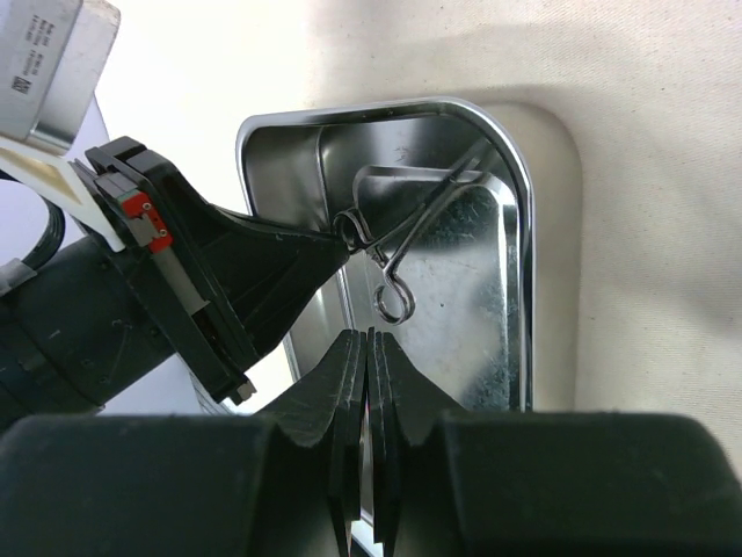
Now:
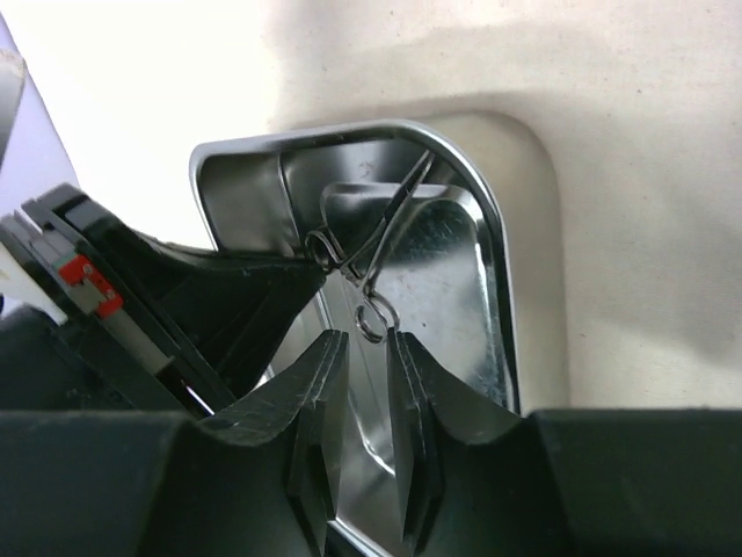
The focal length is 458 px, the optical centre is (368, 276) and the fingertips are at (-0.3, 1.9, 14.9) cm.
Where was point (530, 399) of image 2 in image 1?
[541, 380]
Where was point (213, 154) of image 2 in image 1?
[262, 127]
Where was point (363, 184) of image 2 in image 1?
[397, 167]
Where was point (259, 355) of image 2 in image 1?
[281, 319]
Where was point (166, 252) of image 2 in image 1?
[212, 206]
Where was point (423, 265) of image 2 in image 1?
[447, 247]
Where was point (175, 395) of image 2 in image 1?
[208, 341]
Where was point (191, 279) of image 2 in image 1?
[231, 235]
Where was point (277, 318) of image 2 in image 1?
[301, 286]
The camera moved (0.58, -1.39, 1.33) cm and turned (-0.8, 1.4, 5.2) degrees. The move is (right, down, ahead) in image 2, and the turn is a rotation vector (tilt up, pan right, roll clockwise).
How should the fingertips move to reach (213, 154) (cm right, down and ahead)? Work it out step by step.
Same point in image 1: (262, 127)
Lens distortion: small
Without the rotation = (262, 127) rotated by (0.8, -1.4, -5.2) degrees = (236, 130)
Shift in y = 130 − 154 = -24 px
Pixels from centre = 130 − 276 = -146 px
Depth = (focal length × move down − pixels from centre × move ahead) / shift = (458 × (-1.39) − (-146) × 1.33) / (-24) = (-636.62 − (-194.18)) / (-24) = -442.44 / (-24) = 18.4 cm
Right of the camera = (x − centre x) × depth / focal length = (213 − 368) × 18.4 / 458 = -6.2 cm
Down from the camera = (y − centre y) × depth / focal length = (154 − 276) × 18.4 / 458 = -4.9 cm
From the fingertips = (right, down, depth) − fingertips = (-6.2, -4.9, 18.4) − (-0.3, 1.9, 14.9) = (-5.9, -6.8, 3.5) cm
Is that point where the fingertips would close? no
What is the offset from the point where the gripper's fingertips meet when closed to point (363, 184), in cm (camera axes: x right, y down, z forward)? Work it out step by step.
Same point in image 1: (397, 167)
Lens distortion: small
Without the rotation = (397, 167) rotated by (0.8, -1.4, -5.2) degrees = (376, 159)
Shift in y = 159 − 184 = -25 px
Pixels from centre = 159 − 276 = -117 px
Depth = (focal length × move down − pixels from centre × move ahead) / shift = (458 × (-1.39) − (-117) × 1.33) / (-25) = (-636.62 − (-155.61)) / (-25) = -481.01 / (-25) = 19.2 cm
Right of the camera = (x − centre x) × depth / focal length = (363 − 368) × 19.2 / 458 = -0.2 cm
Down from the camera = (y − centre y) × depth / focal length = (184 − 276) × 19.2 / 458 = -3.9 cm
From the fingertips = (right, down, depth) − fingertips = (-0.2, -3.9, 19.2) − (-0.3, 1.9, 14.9) = (0.1, -5.8, 4.3) cm
Is that point where the fingertips would close? no
